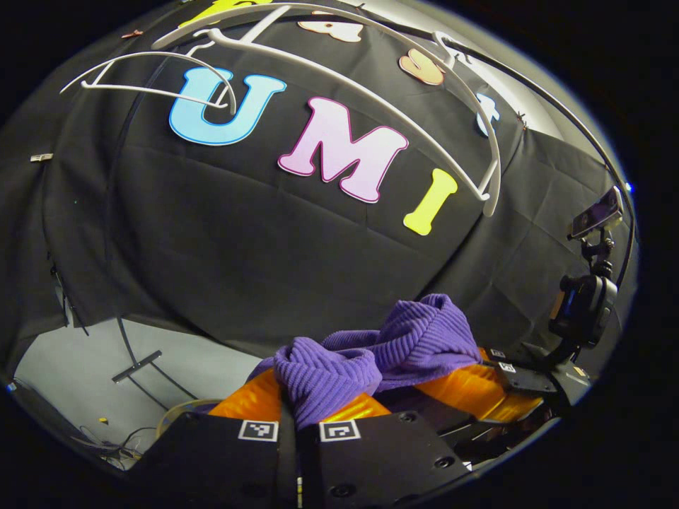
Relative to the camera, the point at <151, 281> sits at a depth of 63.6 centimetres.
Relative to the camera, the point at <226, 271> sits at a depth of 67.4 centimetres.
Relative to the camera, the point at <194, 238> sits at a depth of 59.5 centimetres.
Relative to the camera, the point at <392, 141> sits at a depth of 58.0 centimetres.
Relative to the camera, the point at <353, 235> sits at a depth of 69.6 centimetres.
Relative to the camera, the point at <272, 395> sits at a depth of 9.2 centimetres.
